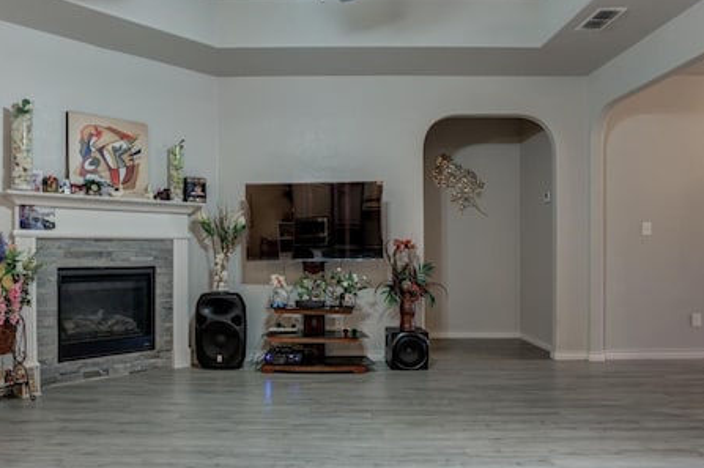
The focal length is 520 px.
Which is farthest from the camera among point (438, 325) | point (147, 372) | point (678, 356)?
point (438, 325)

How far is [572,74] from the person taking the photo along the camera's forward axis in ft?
17.0

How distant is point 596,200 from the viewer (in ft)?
16.8

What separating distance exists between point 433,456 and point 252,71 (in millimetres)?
3693

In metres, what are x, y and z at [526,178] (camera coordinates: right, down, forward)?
(1.96, -0.62, 6.16)

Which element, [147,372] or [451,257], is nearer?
[147,372]

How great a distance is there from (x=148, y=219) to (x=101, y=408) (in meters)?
1.74

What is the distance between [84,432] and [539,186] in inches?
192

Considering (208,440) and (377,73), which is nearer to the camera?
(208,440)

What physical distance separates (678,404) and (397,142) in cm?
300

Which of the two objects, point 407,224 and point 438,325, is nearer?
point 407,224

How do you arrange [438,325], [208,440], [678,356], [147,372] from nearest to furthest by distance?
[208,440]
[147,372]
[678,356]
[438,325]

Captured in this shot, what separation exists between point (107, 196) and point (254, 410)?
2157 millimetres

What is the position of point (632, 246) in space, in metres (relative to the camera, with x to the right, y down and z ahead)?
(2.63, 0.13, 5.18)

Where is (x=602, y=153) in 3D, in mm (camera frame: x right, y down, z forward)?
(2332, -747, 5158)

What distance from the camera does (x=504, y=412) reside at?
11.0 feet

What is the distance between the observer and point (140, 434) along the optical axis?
9.24ft

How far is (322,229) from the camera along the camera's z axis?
4.66 meters

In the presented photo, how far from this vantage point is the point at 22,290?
134 inches

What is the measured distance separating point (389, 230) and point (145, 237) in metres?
2.22

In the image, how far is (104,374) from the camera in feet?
13.5

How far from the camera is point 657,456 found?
268cm

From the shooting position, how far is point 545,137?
5.67 m
